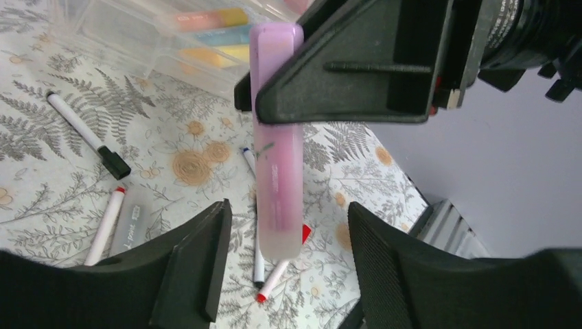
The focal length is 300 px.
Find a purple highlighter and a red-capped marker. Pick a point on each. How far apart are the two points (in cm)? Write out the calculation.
Purple highlighter: at (275, 37), depth ≈ 12.1 cm
Red-capped marker: at (279, 269), depth ≈ 31.2 cm
Gap in the image plane ≈ 16.1 cm
Depth gap = 31.2 − 12.1 = 19.1 cm
Distance = √(gap in the image plane² + depth gap²) = √(16.1² + 19.1²) = 25.0 cm
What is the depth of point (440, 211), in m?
0.57
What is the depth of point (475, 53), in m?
0.13
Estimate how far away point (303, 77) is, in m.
0.12
